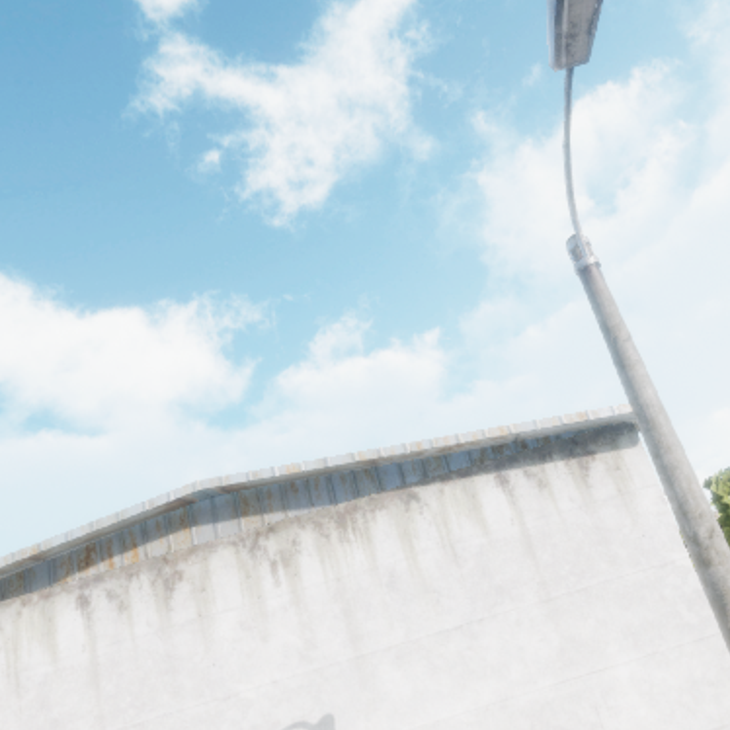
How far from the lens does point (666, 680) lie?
975 cm

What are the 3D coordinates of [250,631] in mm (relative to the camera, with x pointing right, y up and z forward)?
(-1986, -4826, 11061)

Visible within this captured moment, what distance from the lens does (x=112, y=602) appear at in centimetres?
1162

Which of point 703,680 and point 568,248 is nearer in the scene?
point 568,248

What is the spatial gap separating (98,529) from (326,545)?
4096 mm

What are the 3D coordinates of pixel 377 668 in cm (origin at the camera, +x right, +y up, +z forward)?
(25, -534, 1050)

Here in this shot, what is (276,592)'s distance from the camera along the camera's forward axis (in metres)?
11.3

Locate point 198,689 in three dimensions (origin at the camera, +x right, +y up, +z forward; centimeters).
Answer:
(-285, -572, 1079)

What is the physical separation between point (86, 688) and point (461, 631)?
6.62m

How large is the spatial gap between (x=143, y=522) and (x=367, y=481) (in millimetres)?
4299

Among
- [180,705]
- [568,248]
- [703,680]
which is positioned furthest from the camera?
[180,705]

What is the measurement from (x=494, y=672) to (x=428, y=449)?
4.02 m

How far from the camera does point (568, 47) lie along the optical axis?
19.3 feet

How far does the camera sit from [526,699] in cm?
995

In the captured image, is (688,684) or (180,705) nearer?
(688,684)

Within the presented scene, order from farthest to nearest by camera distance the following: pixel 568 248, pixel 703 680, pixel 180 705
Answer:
1. pixel 180 705
2. pixel 703 680
3. pixel 568 248

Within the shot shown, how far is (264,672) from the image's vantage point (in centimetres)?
1075

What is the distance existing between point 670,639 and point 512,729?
312 centimetres

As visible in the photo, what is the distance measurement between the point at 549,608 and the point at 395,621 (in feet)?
9.00

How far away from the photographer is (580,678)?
9.96 metres

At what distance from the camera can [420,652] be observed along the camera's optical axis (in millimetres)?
10500

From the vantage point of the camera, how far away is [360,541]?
37.5 ft
